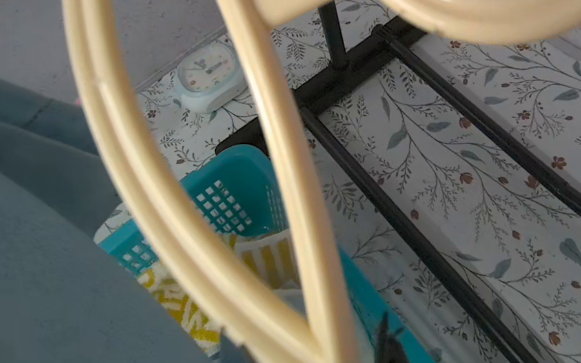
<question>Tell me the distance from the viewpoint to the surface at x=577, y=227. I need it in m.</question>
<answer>0.434 meters</answer>
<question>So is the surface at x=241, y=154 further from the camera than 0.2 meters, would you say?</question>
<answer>yes</answer>
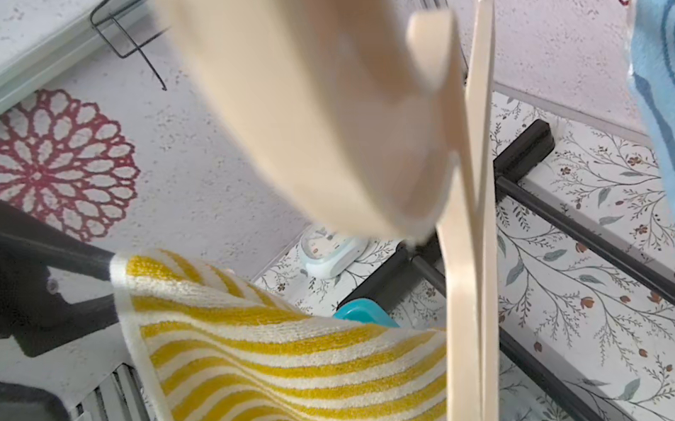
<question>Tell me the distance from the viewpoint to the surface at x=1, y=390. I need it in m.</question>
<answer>0.171 meters</answer>
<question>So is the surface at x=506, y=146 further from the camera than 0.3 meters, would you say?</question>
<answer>yes</answer>
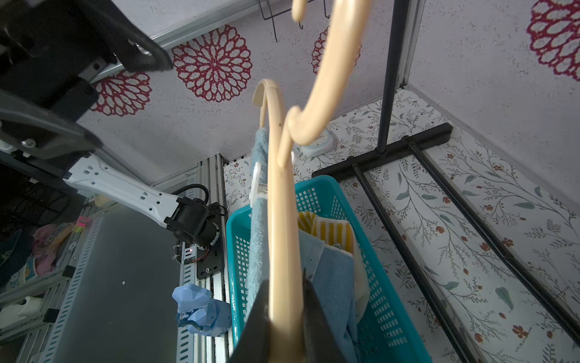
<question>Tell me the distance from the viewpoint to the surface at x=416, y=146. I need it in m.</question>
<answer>0.531 meters</answer>
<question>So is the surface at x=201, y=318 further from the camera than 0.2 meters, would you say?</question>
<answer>yes</answer>
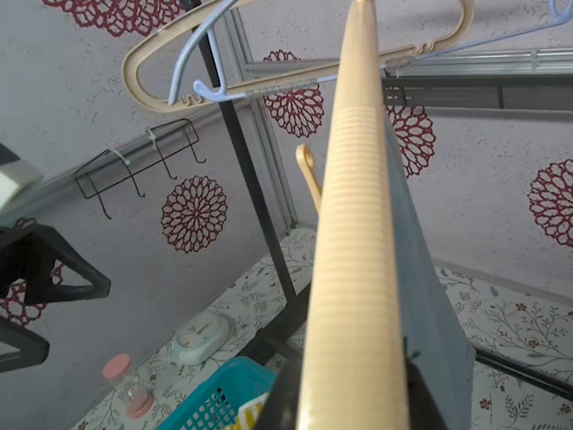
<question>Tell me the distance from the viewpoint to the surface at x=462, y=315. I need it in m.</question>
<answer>0.748 meters</answer>
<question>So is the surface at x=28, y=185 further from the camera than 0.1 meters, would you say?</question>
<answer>yes</answer>
